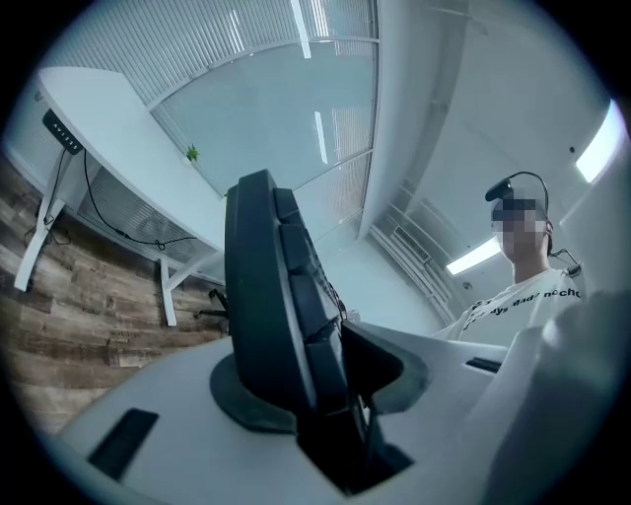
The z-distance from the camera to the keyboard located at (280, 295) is 0.06 metres.
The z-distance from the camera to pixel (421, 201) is 2.24 metres.
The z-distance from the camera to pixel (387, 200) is 2.63 metres.
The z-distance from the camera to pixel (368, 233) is 3.39 metres.
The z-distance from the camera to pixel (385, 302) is 2.85 metres.
